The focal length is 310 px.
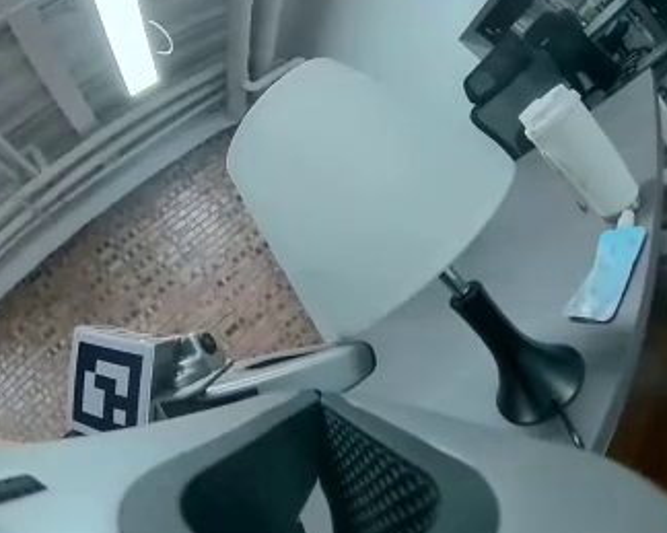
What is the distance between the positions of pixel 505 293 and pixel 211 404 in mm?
465

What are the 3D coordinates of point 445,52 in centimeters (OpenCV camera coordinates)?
(68.8, -125.8, 154.9)

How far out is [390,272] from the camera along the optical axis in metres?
0.183

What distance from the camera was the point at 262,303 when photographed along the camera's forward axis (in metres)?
2.184

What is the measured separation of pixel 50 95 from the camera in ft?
4.442

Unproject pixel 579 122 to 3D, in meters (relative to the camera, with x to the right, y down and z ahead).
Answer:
(0.307, -0.169, 0.304)

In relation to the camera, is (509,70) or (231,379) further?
(509,70)

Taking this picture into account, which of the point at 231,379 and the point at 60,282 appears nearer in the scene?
the point at 231,379

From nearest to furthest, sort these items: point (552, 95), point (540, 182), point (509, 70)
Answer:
point (552, 95) < point (540, 182) < point (509, 70)

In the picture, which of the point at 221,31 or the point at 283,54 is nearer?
the point at 221,31

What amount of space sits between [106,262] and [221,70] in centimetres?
164.0

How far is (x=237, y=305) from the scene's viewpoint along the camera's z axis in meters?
2.132

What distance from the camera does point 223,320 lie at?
2.085 meters

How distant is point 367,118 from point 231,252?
2.148 meters

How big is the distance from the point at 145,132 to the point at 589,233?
251.1 centimetres

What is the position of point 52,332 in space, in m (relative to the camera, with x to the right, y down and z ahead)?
(-1.938, 0.512, 1.700)

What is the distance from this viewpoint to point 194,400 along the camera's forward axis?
16.3cm

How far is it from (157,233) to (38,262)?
36.85 inches

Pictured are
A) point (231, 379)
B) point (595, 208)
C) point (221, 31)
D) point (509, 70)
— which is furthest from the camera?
point (221, 31)

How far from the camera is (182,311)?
6.610 ft

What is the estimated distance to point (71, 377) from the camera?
15.3 centimetres

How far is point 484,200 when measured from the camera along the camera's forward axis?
16.8cm

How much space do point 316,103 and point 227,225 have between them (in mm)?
2182
